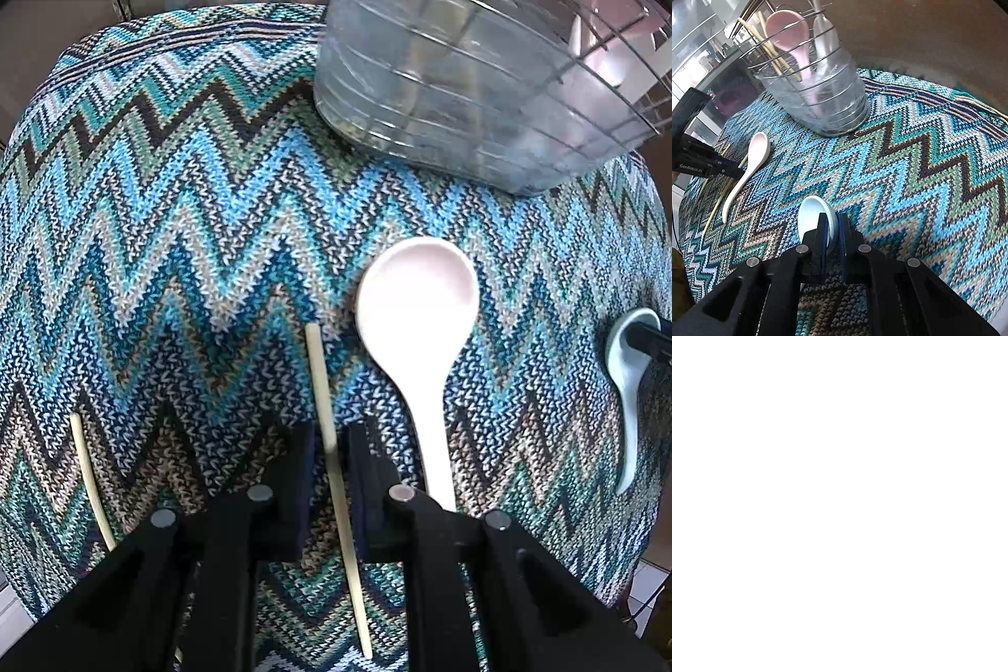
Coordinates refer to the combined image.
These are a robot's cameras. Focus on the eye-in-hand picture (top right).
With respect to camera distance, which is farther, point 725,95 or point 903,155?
point 725,95

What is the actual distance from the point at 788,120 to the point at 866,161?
0.16m

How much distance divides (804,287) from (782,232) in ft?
0.20

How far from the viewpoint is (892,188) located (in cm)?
12.8

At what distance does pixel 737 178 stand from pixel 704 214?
0.12 meters

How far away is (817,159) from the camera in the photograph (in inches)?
6.80

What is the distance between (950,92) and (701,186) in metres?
0.51

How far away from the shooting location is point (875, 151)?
0.502 feet

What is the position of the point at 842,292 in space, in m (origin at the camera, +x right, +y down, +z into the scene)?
(0.003, 0.096, 0.095)

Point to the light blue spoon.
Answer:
[811, 212]

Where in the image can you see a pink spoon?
(788, 34)

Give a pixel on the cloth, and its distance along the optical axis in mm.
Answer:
[920, 168], 128 mm

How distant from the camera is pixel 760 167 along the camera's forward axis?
20.4 cm

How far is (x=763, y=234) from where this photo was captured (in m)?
0.15

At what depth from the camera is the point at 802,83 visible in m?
0.12

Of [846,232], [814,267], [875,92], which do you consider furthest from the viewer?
[875,92]

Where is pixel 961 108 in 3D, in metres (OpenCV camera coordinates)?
(0.147, -0.074, 0.141)

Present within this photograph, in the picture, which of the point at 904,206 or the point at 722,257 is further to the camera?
the point at 722,257

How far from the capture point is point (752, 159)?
0.667 ft

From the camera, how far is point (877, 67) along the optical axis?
9.70 inches

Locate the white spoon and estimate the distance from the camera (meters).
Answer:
(757, 153), 0.201 meters
